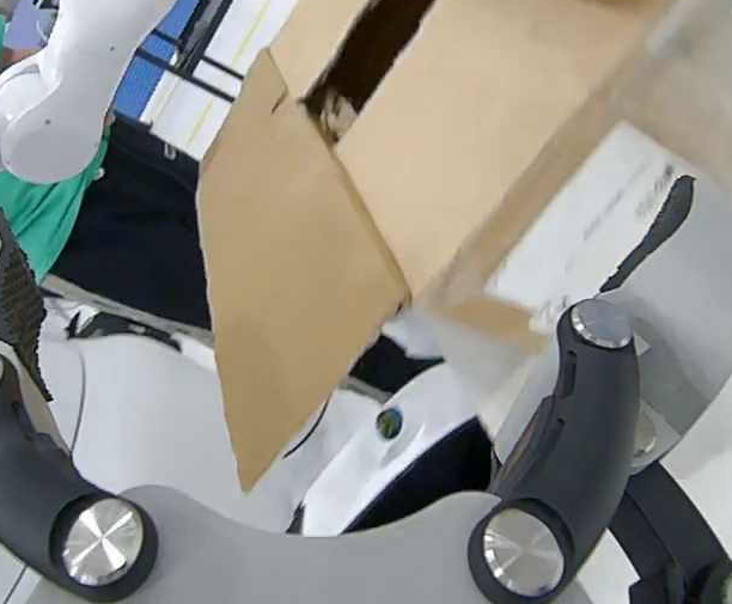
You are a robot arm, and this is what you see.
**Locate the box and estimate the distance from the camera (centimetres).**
[617, 22], 17 centimetres

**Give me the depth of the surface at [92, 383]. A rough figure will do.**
43 centimetres

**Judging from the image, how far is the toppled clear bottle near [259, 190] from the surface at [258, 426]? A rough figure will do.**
I'd need a view that shows the toppled clear bottle, and this one doesn't.

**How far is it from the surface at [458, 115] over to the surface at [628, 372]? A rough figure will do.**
16 centimetres

